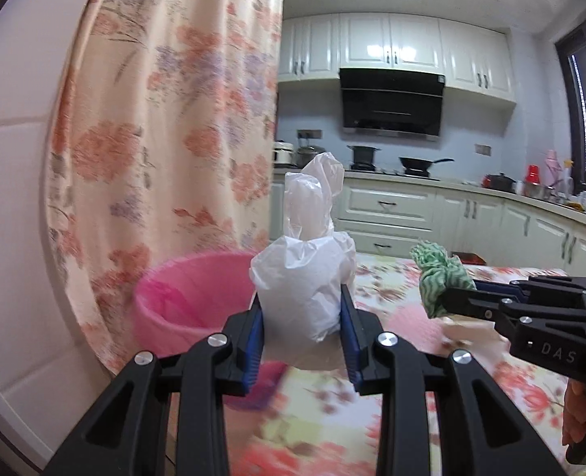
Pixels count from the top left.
Prompt: For this image, determine the depth of pixel (445, 169). Round it.
Response: 77 inches

Prompt: What is the depth separation between pixel (160, 348) and pixel (224, 65), the farther of the two? Round it.
Response: 9 inches

Prompt: Estimate the camera's range to pixel (301, 32). Round it.
Response: 69 inches

Prompt: Depth comparison between pixel (475, 129) and pixel (483, 307): which is farther?
Response: pixel (475, 129)

Prompt: Let me know the depth of pixel (400, 305). Round it.
Response: 16 inches

